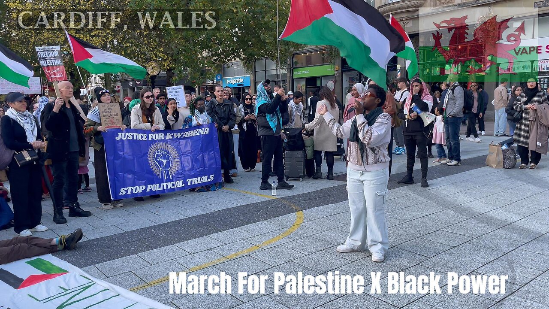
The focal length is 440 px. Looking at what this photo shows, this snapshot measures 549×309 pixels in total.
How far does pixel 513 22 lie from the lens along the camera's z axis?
2005 cm

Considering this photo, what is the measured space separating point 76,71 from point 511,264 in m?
28.5

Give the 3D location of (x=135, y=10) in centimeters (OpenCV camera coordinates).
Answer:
(-612, -631, 1933)

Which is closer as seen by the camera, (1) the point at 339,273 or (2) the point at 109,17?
(1) the point at 339,273

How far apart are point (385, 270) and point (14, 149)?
16.4 ft

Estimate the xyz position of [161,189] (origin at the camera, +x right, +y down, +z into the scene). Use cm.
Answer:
(-206, 65, 802)

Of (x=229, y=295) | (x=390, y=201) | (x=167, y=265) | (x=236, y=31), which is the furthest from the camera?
(x=236, y=31)

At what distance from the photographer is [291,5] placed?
6.34m

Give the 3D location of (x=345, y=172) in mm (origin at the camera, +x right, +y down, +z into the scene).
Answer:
(1623, 417, 10055)

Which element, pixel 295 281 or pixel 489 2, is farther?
pixel 489 2

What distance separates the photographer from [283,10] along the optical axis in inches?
942

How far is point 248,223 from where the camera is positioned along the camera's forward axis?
6.21m

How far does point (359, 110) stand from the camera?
4.59m

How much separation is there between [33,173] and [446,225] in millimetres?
5648

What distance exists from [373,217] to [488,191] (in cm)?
410

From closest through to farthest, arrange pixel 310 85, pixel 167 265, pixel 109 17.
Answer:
pixel 167 265
pixel 109 17
pixel 310 85

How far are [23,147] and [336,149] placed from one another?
18.8ft

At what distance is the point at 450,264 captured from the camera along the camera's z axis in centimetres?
448

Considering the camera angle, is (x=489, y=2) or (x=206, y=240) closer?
(x=206, y=240)

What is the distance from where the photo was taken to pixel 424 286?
3996mm

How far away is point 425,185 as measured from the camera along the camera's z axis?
8.21 m

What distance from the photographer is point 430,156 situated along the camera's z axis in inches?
467

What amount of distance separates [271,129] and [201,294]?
4.73 metres
